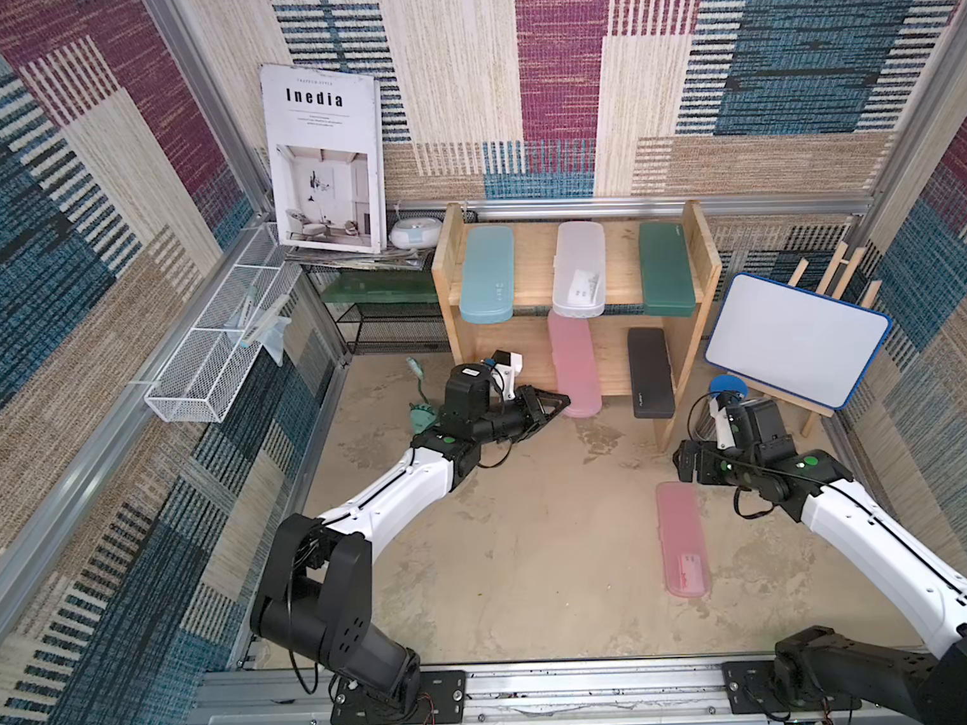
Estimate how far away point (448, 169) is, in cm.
91.3
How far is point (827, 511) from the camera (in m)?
0.53
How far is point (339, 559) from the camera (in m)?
0.44
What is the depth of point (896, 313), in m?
0.93
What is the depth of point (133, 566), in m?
0.66
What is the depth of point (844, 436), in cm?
110.5
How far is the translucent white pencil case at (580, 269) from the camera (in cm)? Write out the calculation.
True size ≈ 7.6 cm
Opposite edges: (554, 269), (605, 269)
Apparent size = 605 - 554 = 51 px
Focal length ≈ 480 px
Depth = focal length × true size / apparent size = 480 × 7.6 / 51 = 71.5 cm
